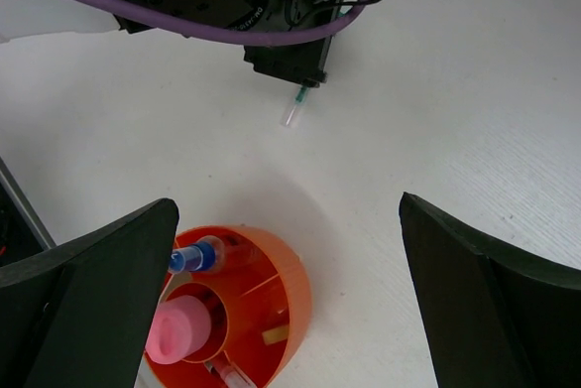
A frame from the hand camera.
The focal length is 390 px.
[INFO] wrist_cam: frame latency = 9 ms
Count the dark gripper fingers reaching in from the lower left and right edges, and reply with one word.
Two

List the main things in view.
An orange round container holding small items, a small clear object with a teal end, a purple cable, black equipment and dark gripper fingers over a white surface.

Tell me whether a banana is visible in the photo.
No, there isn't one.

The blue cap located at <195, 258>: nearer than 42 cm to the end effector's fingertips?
Yep

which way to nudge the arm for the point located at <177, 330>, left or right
Left

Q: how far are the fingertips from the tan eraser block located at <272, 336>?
Around 25.5 cm

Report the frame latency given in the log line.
9 ms

